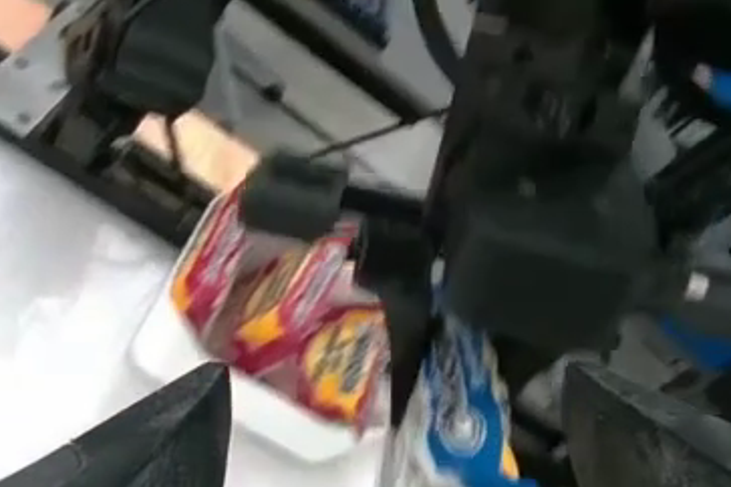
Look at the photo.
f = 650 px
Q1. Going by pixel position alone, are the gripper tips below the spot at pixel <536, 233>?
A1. Yes.

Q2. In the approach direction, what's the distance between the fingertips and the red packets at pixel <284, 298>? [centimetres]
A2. That'd be 31.7 centimetres.

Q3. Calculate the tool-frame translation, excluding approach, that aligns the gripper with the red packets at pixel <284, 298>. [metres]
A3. Shift 0.054 metres left and 0.106 metres down.

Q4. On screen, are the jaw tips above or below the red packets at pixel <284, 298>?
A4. The jaw tips appear below the red packets at pixel <284, 298> in the image.

